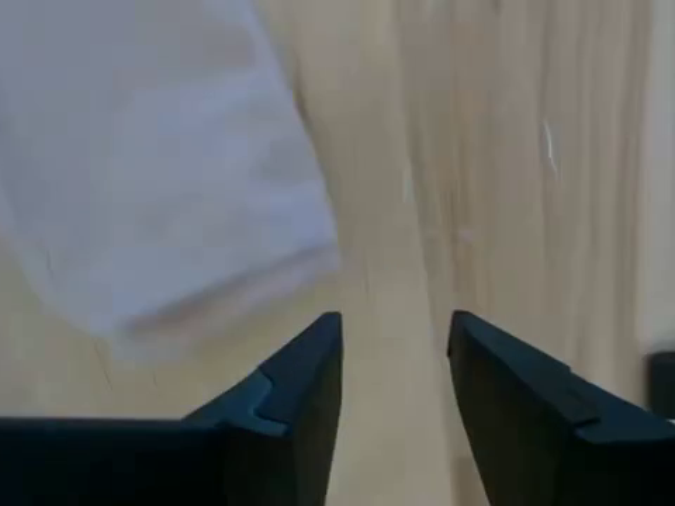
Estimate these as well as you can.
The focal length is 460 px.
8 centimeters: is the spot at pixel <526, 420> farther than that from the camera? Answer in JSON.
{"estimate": false}
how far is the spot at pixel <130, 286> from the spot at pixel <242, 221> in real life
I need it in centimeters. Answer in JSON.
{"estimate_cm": 4.7}
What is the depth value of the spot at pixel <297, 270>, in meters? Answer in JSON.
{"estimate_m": 0.161}
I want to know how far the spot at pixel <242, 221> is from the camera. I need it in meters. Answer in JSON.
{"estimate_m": 0.156}
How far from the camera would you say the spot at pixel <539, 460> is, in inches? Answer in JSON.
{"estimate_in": 2.5}
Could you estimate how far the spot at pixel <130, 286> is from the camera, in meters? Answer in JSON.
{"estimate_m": 0.160}
